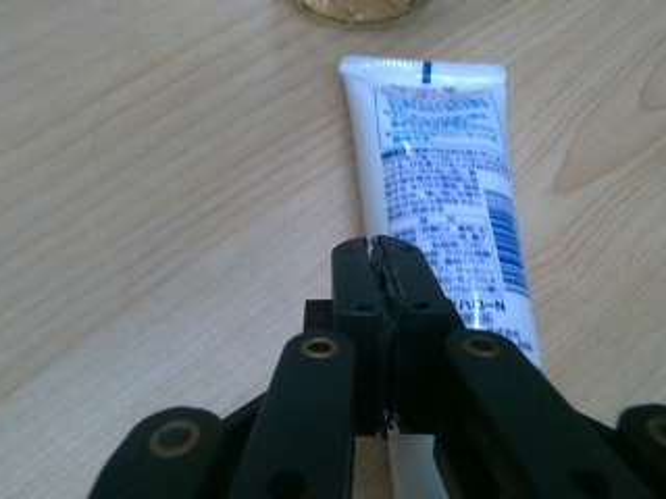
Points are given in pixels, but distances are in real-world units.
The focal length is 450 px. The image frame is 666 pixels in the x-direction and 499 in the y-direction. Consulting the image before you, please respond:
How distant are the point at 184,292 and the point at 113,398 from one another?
0.036 m

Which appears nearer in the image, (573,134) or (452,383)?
(452,383)

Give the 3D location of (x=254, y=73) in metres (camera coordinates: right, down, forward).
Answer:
(-0.030, -0.067, 0.171)

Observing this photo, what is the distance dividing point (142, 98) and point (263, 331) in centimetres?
9.8

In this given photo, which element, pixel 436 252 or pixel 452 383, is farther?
pixel 436 252

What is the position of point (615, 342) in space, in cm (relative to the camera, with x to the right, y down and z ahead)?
(8.9, 2.9, 14.3)

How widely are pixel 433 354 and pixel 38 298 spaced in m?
0.123

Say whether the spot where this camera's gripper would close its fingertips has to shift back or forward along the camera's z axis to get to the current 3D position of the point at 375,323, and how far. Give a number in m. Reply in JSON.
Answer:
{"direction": "back", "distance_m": 0.036}

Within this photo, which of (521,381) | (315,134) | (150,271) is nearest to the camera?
(521,381)

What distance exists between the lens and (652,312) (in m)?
0.148

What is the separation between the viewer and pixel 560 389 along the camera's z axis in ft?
0.450

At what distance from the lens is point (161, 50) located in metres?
0.172

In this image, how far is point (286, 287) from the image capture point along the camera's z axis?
0.468ft

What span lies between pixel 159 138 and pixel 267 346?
8.4 cm

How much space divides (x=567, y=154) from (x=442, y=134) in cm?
5.9

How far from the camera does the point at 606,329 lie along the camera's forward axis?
0.145 meters

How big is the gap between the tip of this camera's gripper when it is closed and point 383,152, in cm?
4.4

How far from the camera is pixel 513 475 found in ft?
0.169

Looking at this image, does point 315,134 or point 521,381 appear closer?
point 521,381

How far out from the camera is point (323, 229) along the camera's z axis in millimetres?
150

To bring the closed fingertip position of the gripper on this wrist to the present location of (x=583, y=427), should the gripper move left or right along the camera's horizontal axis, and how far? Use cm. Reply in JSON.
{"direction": "right", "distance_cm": 2.2}

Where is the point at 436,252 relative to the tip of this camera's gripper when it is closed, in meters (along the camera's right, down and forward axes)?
(0.018, -0.006, 0.004)

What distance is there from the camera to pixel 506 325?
0.111 meters

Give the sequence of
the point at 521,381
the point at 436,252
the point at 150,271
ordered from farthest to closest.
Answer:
the point at 150,271 > the point at 436,252 > the point at 521,381

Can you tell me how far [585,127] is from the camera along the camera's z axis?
0.563 ft

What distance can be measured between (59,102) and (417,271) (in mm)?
149

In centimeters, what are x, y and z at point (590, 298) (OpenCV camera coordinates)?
(8.4, 1.6, 14.8)
